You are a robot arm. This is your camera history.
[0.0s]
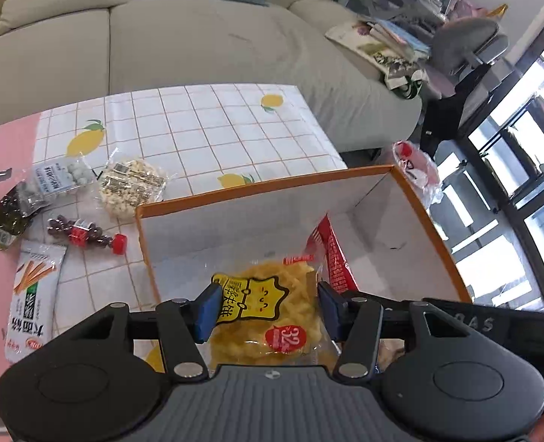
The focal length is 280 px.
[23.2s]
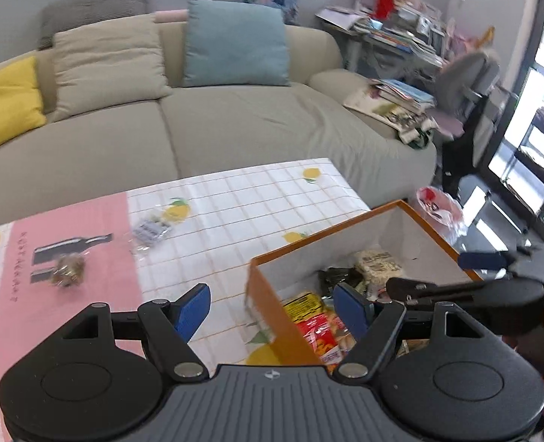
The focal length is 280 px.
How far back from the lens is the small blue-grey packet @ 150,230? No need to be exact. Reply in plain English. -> Somewhere near 453mm.
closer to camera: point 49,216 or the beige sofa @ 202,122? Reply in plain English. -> That would be point 49,216.
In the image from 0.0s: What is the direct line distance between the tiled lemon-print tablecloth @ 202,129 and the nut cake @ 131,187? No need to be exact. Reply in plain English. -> About 161mm, straight-line.
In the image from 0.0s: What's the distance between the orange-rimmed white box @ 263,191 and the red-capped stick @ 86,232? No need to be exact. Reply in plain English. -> Best guess: 185mm.
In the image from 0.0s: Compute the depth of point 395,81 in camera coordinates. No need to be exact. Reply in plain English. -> About 769mm from the camera.
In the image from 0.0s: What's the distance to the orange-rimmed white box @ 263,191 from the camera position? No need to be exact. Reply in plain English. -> Close to 241mm.
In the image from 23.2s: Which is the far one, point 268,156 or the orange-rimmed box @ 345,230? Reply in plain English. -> Looks like point 268,156.
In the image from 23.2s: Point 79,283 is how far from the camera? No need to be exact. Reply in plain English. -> Roughly 365mm from the viewpoint.
